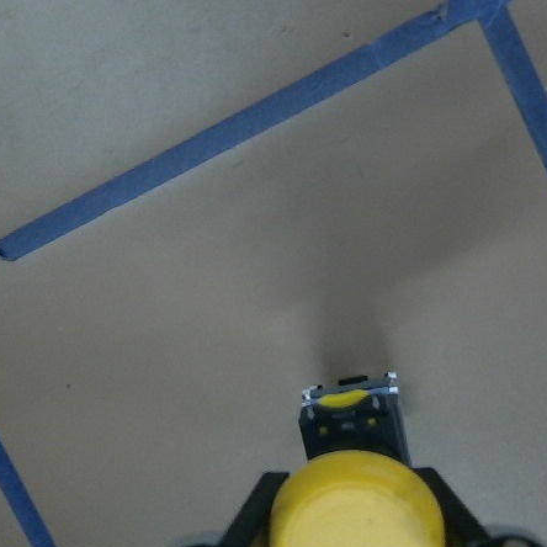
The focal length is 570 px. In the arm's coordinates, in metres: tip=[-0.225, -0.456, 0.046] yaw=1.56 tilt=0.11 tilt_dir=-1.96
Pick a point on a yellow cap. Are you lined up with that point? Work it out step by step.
Yellow cap: at (362, 529)
Where the gripper would land: (347, 503)
Gap right in the picture ≈ 0.005 m
Gap up in the picture ≈ 0.005 m (measured parallel to the ground, though from here the point appears below the landing spot)
Picture right, in the arm's axes = (cos(yaw), sin(yaw)) = (cos(1.56), sin(1.56)) = (0.011, 1.000)
Picture up, in the arm's axes = (-sin(yaw), cos(yaw)) = (-1.000, 0.011)
Move = gap right × picture right + gap up × picture up = 0.005 × (0.011, 1.000) + 0.005 × (-1.000, 0.011) = (-0.005, 0.005) m
Target = tip + move = (-0.225, -0.456) + (-0.005, 0.005) = (-0.230, -0.451) m
Length of the move = √((-0.005)² + 0.005²) = 0.007 m
Lined up (within 0.02 m)? 0.007 < 0.02, so yes
